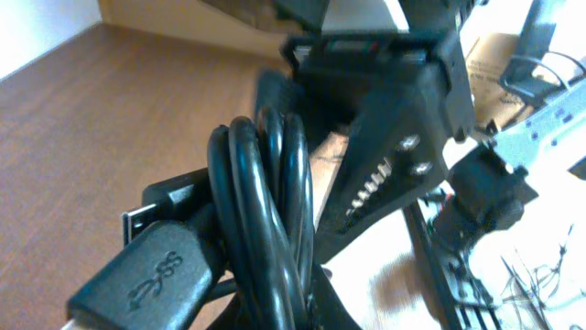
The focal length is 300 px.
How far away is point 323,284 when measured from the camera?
73mm

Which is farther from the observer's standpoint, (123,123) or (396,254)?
(123,123)

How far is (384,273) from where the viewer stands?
400mm

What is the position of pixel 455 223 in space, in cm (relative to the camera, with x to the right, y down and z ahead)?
(21.9, 7.8, 40.0)

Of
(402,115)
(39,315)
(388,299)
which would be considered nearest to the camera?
(402,115)

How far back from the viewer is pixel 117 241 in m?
0.35

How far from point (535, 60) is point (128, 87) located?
2.48 meters

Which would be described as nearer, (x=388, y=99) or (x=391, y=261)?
(x=388, y=99)

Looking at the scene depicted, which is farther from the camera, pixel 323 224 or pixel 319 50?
pixel 319 50

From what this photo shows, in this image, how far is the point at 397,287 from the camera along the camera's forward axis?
0.39 meters

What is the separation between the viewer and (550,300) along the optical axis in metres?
0.42

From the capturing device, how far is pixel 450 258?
0.41 m

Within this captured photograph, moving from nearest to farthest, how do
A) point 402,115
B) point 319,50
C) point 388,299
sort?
point 402,115, point 319,50, point 388,299

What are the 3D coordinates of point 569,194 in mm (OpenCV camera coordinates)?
(588, 62, 628)

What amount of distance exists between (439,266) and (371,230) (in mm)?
101

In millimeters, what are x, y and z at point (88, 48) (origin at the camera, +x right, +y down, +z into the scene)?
(-466, -267, 668)

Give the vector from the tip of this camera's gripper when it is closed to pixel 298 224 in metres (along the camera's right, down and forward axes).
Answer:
(0.002, -0.017, -0.012)

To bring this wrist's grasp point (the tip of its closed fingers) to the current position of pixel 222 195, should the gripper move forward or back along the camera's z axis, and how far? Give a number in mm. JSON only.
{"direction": "back", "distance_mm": 18}

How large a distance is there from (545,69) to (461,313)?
2.42 meters

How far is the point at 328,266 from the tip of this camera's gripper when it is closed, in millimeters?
315

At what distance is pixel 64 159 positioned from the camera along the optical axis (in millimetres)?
428

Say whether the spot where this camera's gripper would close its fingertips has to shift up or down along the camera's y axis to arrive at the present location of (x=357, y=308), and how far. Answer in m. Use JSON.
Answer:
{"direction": "down", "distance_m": 0.138}

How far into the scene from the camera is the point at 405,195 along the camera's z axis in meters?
0.14

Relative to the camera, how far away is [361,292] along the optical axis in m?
0.37

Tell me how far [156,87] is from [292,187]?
617mm

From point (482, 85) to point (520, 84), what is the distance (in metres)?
0.30

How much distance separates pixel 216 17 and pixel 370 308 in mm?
760
